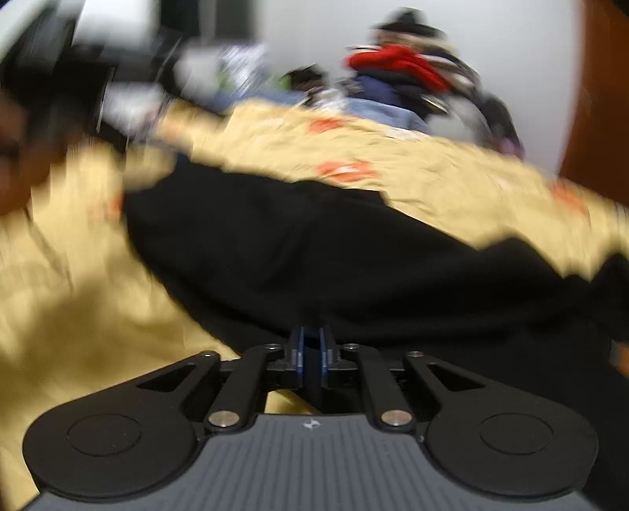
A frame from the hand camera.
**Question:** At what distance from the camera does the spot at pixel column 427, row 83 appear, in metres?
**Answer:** Roughly 1.488 metres from the viewpoint.

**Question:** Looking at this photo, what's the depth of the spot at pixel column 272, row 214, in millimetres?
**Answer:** About 281 millimetres.

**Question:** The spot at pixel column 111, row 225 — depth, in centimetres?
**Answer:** Maybe 29.8 centimetres.

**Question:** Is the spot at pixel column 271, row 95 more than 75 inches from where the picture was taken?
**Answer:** no

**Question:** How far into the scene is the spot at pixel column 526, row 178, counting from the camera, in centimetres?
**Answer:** Somewhere near 44.6 centimetres.

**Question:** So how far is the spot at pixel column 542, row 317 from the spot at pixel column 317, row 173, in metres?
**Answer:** Estimated: 0.334 metres.

